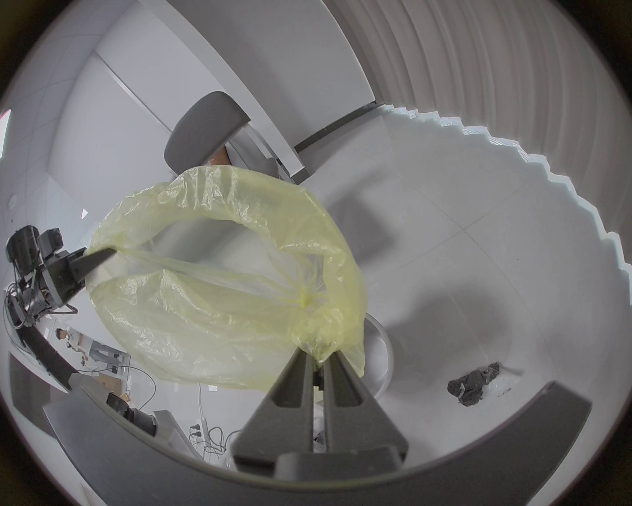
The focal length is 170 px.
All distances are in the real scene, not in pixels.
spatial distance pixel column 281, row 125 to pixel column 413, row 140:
128.9 centimeters
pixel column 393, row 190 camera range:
78.6 centimeters
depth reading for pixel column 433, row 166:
73.1 centimeters
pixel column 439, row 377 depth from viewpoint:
34.6 centimeters
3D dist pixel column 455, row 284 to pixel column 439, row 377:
28.8 centimeters
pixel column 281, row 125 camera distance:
148.8 centimeters
